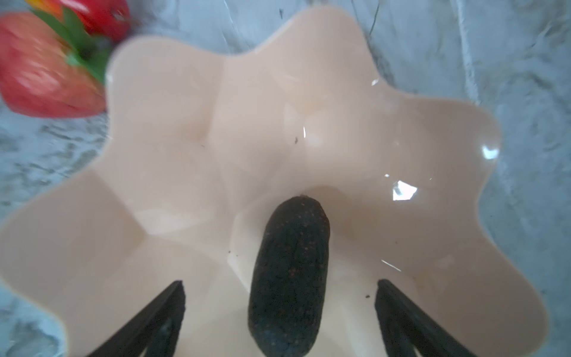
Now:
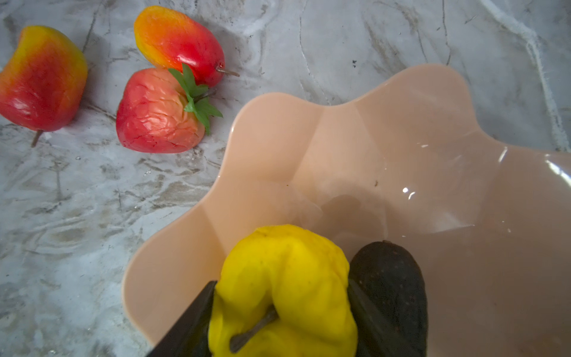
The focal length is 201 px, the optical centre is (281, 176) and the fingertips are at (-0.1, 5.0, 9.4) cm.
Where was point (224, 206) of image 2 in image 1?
[125, 170]
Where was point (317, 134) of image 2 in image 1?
[223, 88]
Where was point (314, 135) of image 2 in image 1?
[220, 89]
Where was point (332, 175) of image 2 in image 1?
[251, 133]
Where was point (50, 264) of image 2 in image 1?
out of view
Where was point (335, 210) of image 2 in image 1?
[258, 170]
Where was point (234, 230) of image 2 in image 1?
[144, 195]
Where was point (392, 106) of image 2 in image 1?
[296, 55]
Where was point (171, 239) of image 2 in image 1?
[57, 206]
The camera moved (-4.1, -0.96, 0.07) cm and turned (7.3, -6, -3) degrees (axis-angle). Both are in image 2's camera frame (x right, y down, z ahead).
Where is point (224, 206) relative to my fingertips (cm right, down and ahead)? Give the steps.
In image 1: (125, 170)
Lens distortion: small
Without the rotation = (125, 170) rotated by (-7.3, 6, 3) degrees = (156, 188)
Shift in x = 156 - 224 = -68 px
Pixels from centre = 156 - 281 = -125 px
Depth = (focal length · move right - pixels from centre · move ahead) / shift = (201 · (-4.1) - (-125) · 0.07) / (-68) = (-824.1 - (-8.75)) / (-68) = -815.35 / (-68) = 12.0 cm
Right of the camera = (x - centre x) · depth / focal length = (224 - 281) · 12.0 / 201 = -3.4 cm
Down from the camera = (y - centre y) · depth / focal length = (206 - 176) · 12.0 / 201 = 1.8 cm
From the fingertips = (right, down, depth) - fingertips = (-3.4, 1.8, 12.0) - (-0.1, 5.0, 9.4) = (-3.3, -3.2, 2.6) cm
Between the fingers? no
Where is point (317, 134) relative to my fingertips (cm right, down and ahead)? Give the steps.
In image 1: (223, 88)
Lens distortion: small
Without the rotation = (223, 88) rotated by (-7.3, 6, 3) degrees = (251, 116)
Shift in x = 251 - 317 = -66 px
Pixels from centre = 251 - 281 = -30 px
Depth = (focal length · move right - pixels from centre · move ahead) / shift = (201 · (-4.1) - (-30) · 0.07) / (-66) = (-824.1 - (-2.1)) / (-66) = -822 / (-66) = 12.5 cm
Right of the camera ≈ 2.2 cm
Down from the camera ≈ -2.4 cm
From the fingertips = (right, down, depth) - fingertips = (2.2, -2.4, 12.5) - (-0.1, 5.0, 9.4) = (2.3, -7.4, 3.1) cm
Between the fingers? no
